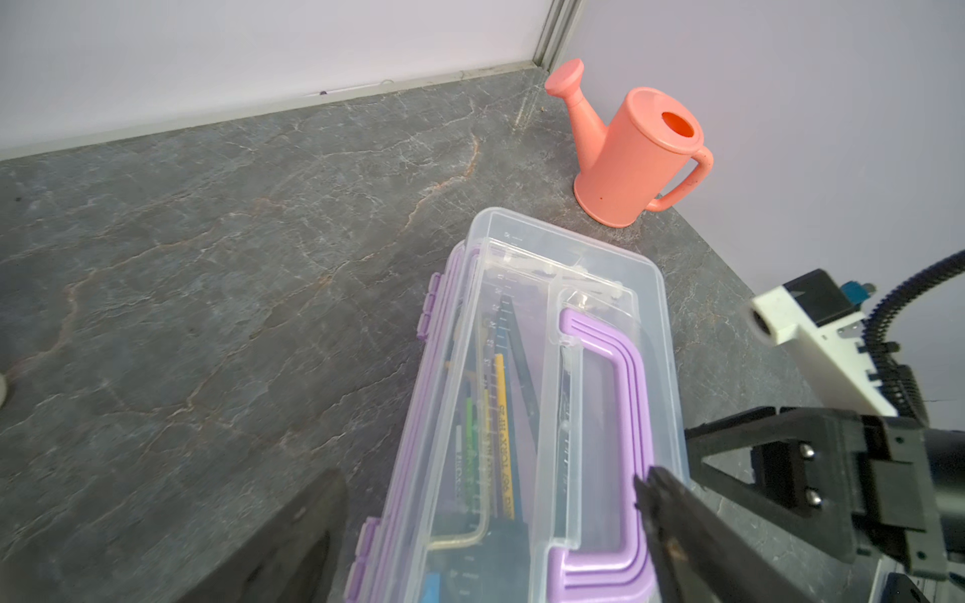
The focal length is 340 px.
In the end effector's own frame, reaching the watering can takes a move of 0.157 m to the right, 0.053 m up and 0.325 m forward.
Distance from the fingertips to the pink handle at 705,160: 0.425 m.
